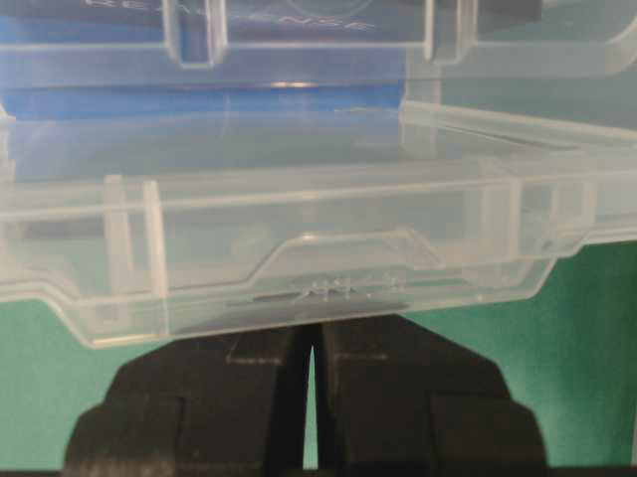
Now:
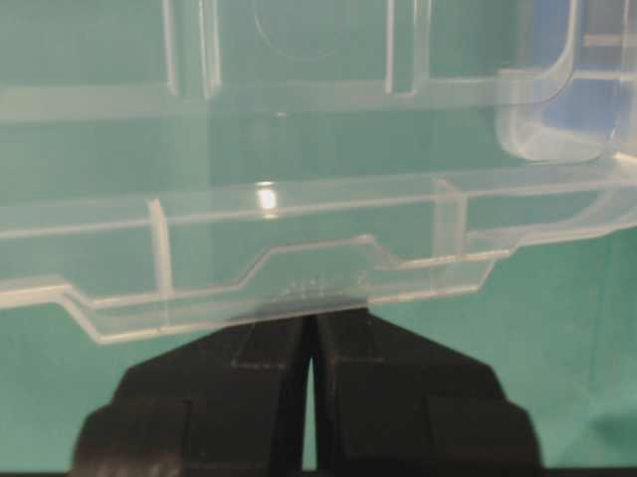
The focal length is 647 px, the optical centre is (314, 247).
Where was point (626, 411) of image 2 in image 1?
out of view
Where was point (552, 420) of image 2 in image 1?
out of view
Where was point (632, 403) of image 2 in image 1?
out of view
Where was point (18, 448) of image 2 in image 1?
out of view
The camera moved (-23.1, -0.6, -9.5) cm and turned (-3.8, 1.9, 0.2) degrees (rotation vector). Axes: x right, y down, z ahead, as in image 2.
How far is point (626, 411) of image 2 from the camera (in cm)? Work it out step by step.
Same point in image 1: out of view, so can't triangulate
Depth ≈ 42.6 cm
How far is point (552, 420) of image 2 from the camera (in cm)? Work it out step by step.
Same point in image 1: out of view, so can't triangulate
Depth ≈ 40.5 cm
